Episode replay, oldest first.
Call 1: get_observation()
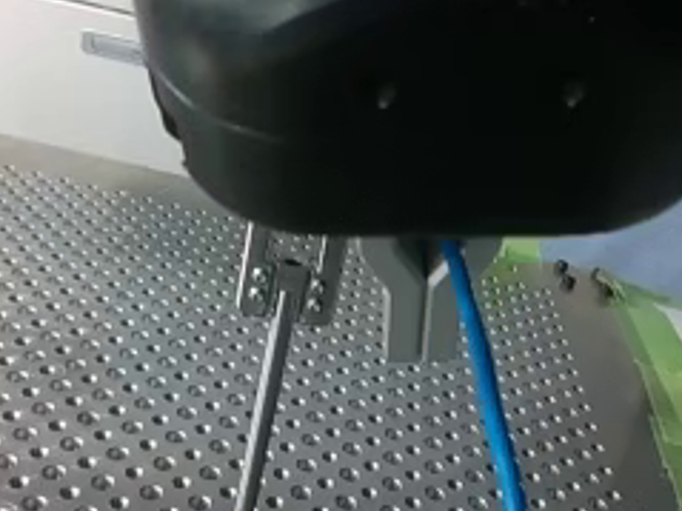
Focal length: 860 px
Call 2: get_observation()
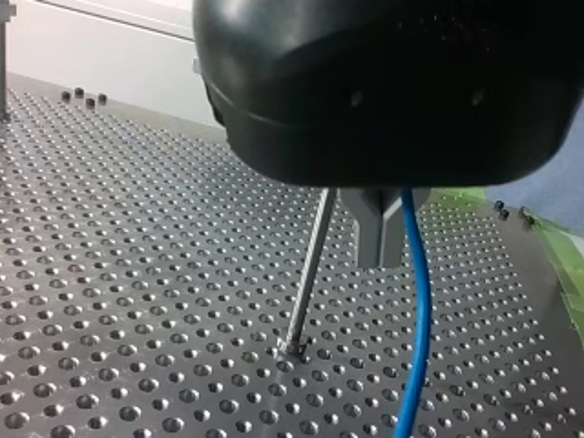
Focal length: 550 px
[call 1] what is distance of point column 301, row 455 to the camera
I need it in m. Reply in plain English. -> 0.393 m or so.
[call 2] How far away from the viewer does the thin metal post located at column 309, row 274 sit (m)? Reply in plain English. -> Estimated at 0.299 m.
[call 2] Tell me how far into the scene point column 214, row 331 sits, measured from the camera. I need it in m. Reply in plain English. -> 0.321 m from the camera.
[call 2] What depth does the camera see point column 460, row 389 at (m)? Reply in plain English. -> It's about 0.316 m away.
